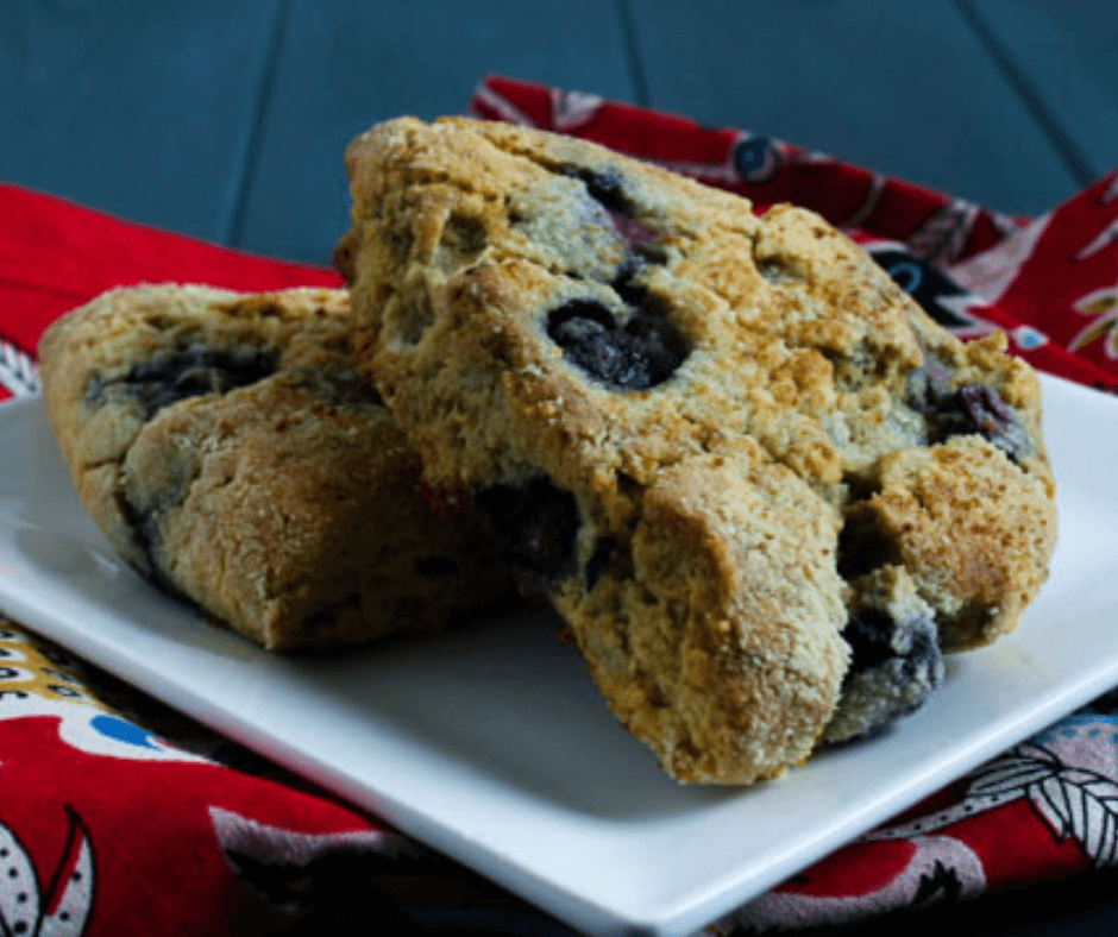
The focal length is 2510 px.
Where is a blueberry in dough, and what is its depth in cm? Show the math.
Pixel: (886, 656)
Edge pixels: (868, 734), (900, 567)
Size in the image = sqrt((900 - 868)^2 + (734 - 567)^2) = 170 px
Actual size ≈ 1.8 cm
Depth = focal length * actual size / size in the image = 2510 * 1.8 / 170 = 26.6 cm
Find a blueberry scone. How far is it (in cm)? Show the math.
Pixel: (698, 433)
Edge pixels: (347, 153), (966, 647)
Size in the image = sqrt((966 - 347)^2 + (647 - 153)^2) = 792 px
Actual size ≈ 8.9 cm
Depth = focal length * actual size / size in the image = 2510 * 8.9 / 792 = 28.2 cm
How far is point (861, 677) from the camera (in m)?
0.270
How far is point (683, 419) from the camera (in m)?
0.278
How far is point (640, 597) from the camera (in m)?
0.267
